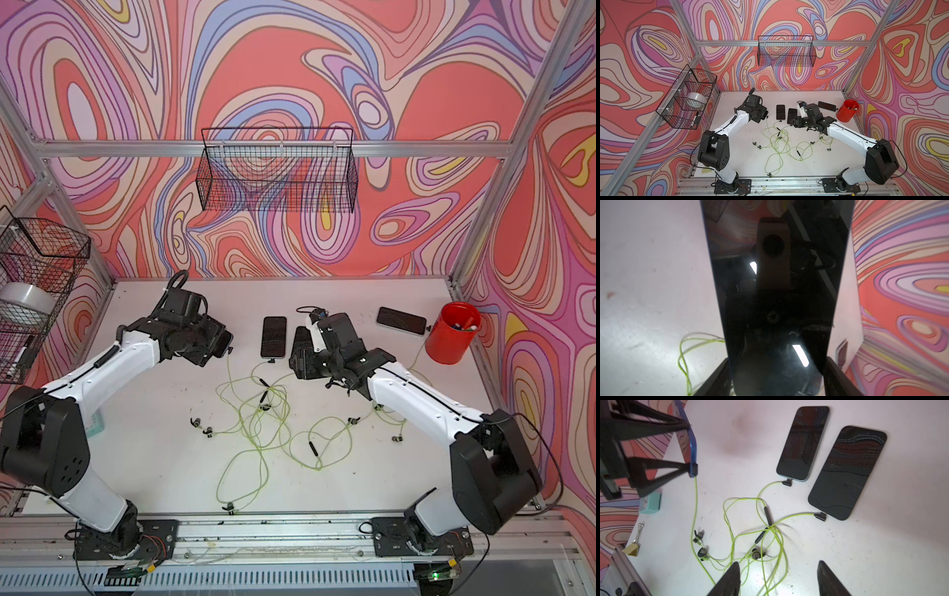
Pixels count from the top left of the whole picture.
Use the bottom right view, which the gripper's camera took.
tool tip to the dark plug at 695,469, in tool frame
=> Left: 135 mm; up: 25 mm; forward: 141 mm.
